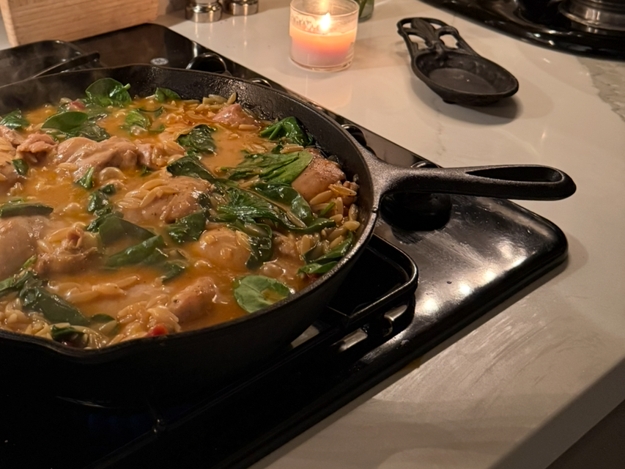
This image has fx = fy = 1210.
The black spoon rest near x=453, y=64 is how far from the camera?
A) 504 millimetres
B) 338 millimetres
C) 1119 millimetres
D) 751 millimetres
Answer: C
Let me know the depth of the glass candle holder near x=323, y=31.
A) 2181 millimetres
B) 566 millimetres
C) 1111 millimetres
Answer: C
